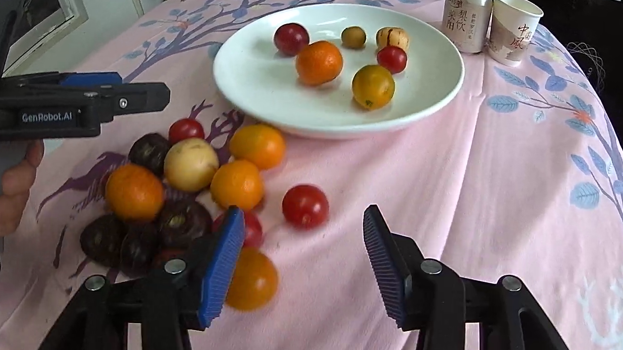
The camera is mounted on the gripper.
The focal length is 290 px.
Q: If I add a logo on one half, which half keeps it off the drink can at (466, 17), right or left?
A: Left.
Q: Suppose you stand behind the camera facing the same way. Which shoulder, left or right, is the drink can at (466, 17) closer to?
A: Right.
